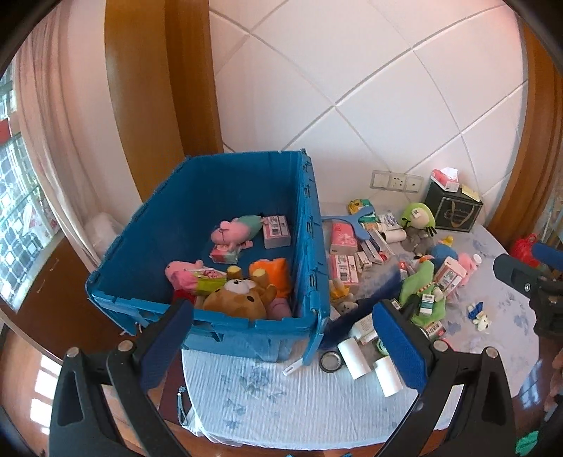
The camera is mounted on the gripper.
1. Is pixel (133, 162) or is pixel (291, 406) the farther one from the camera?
pixel (133, 162)
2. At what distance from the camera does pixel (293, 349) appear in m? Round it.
about 0.49 m
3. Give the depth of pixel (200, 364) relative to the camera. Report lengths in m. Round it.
about 0.45 m
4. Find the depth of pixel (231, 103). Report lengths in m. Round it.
about 0.69 m
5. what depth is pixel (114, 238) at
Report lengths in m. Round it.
about 0.96 m
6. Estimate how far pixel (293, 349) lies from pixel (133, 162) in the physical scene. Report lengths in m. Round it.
about 0.90 m
